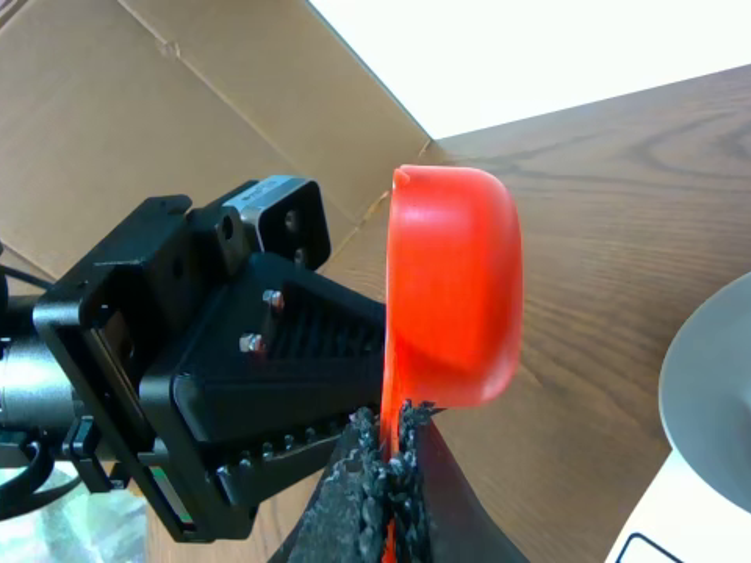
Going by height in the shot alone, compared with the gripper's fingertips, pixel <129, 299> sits higher.
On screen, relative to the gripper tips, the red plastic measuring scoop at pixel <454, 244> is higher.
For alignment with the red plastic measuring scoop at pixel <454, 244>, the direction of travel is right.
